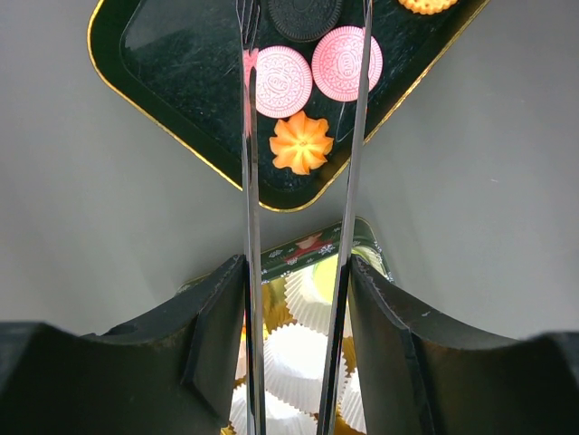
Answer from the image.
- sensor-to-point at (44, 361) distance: 3.7 cm
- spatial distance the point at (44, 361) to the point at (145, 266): 27.6 cm
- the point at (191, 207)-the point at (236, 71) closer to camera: the point at (236, 71)
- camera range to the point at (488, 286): 27.5 cm
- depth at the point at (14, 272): 30.5 cm
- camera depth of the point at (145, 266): 29.3 cm
